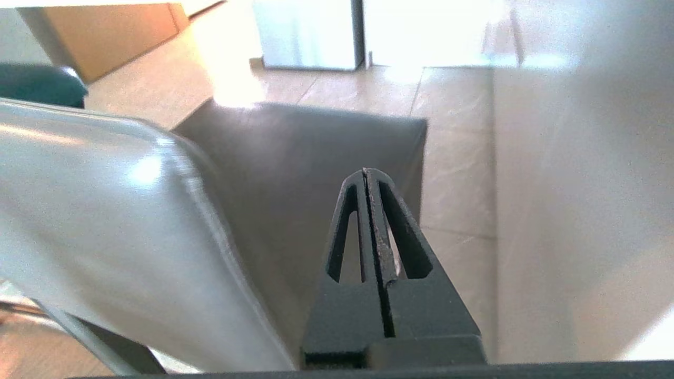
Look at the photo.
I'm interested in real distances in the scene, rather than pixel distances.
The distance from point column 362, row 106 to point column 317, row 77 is 1.6 feet.
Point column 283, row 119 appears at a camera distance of 1.8 feet.
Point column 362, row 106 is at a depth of 5.7 feet.
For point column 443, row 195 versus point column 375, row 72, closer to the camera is point column 443, row 195.
